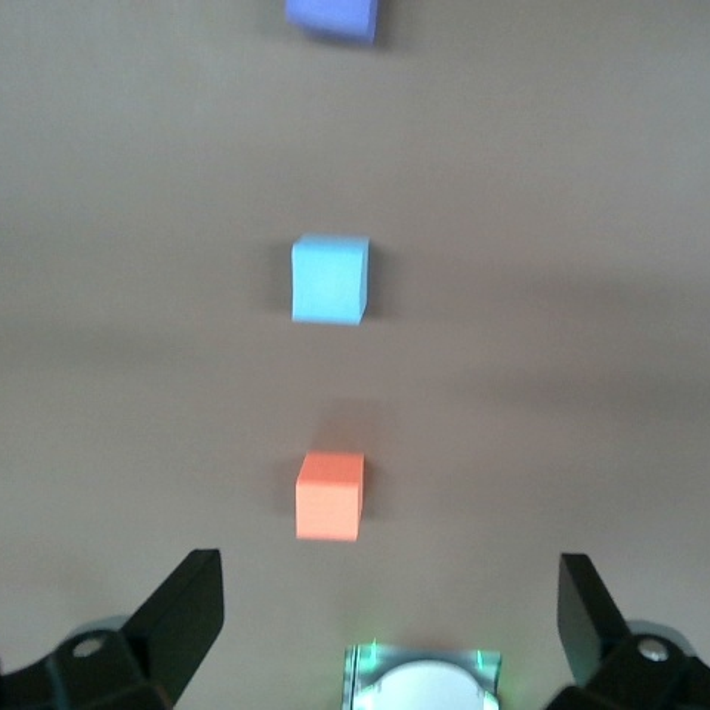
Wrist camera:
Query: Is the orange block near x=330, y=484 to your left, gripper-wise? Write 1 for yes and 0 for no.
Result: 1
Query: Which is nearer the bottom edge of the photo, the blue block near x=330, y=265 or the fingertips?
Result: the fingertips
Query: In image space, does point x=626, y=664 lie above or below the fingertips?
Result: below
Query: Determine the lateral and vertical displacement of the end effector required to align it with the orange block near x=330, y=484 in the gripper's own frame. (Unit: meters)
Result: 0.086 meters left and 0.109 meters down
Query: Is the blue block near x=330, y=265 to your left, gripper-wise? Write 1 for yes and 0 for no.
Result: 1
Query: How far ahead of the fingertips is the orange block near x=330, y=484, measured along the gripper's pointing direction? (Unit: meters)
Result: 0.383 meters
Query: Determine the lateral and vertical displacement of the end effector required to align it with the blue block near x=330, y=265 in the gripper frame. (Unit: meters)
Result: 0.072 meters left and 0.099 meters up
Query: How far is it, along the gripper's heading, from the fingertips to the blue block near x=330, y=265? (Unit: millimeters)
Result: 326 millimeters
